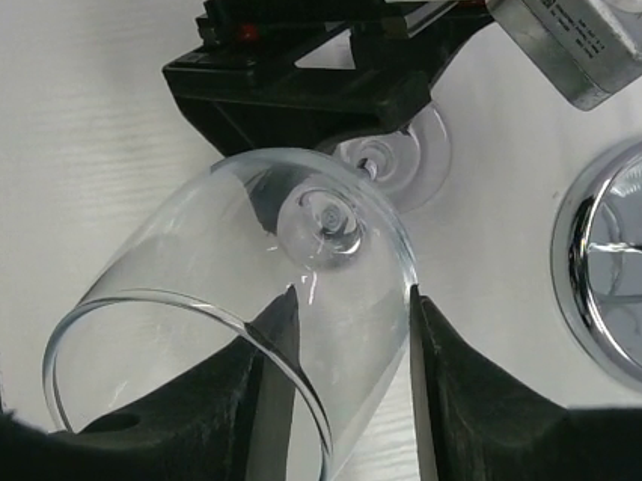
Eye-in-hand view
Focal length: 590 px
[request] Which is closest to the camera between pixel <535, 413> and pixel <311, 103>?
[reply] Pixel <535, 413>
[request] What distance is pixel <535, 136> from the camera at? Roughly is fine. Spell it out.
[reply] Three hundred seventeen millimetres
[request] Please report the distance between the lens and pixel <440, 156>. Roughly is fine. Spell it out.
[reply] Three hundred sixteen millimetres
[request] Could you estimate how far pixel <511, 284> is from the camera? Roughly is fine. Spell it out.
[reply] Three hundred fourteen millimetres
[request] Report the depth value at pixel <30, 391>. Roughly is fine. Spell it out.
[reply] Three hundred nine millimetres
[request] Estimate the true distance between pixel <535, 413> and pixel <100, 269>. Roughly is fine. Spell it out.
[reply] Two hundred seventy-four millimetres
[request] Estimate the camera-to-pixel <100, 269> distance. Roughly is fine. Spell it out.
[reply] Three hundred eleven millimetres
